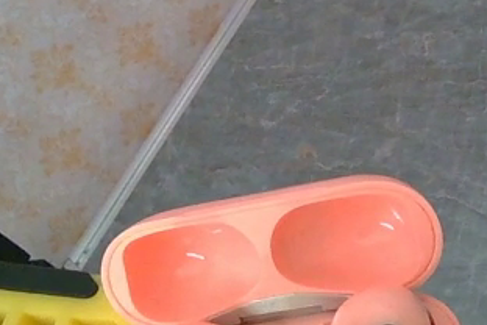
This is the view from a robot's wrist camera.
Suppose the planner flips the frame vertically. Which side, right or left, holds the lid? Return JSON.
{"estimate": "right"}
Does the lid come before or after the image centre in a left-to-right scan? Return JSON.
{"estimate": "after"}
